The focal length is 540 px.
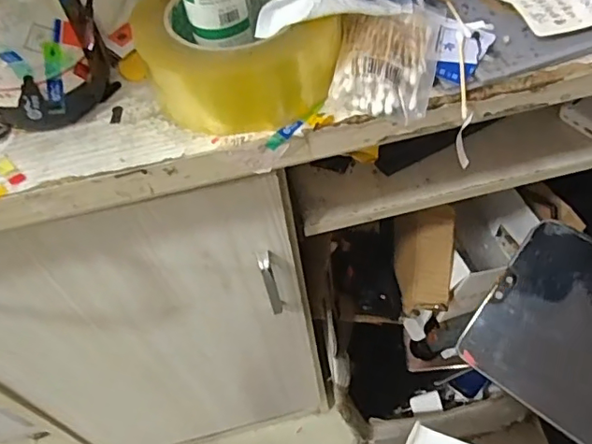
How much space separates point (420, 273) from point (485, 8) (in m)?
0.418

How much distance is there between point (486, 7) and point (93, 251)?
355 mm

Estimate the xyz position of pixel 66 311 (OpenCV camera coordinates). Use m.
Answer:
(-0.209, 0.083, 0.518)

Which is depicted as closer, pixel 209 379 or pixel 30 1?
pixel 30 1

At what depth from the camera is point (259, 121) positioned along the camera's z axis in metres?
0.325

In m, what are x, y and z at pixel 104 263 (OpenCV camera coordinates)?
(-0.159, 0.035, 0.469)

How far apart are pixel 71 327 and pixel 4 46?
317 mm

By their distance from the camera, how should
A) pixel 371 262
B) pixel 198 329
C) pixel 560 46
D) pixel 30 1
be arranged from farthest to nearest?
1. pixel 371 262
2. pixel 198 329
3. pixel 560 46
4. pixel 30 1

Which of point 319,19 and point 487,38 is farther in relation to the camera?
point 487,38

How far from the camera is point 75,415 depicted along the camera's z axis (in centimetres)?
70.3

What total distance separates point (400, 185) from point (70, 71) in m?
0.331

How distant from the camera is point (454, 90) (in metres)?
0.329

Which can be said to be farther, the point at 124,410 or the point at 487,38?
the point at 124,410

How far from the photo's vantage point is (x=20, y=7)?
11.22 inches

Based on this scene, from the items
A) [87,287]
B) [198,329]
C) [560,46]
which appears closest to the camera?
[560,46]

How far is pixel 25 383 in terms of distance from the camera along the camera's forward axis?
2.003 ft

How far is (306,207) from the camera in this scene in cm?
54.0

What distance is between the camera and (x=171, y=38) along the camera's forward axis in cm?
31.2

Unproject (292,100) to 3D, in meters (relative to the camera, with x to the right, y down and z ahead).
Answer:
(-0.001, -0.072, 0.324)

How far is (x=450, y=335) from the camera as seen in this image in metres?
0.792

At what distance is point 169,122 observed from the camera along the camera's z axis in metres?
0.341

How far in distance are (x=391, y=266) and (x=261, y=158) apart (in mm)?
493

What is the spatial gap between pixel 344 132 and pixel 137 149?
12.4cm
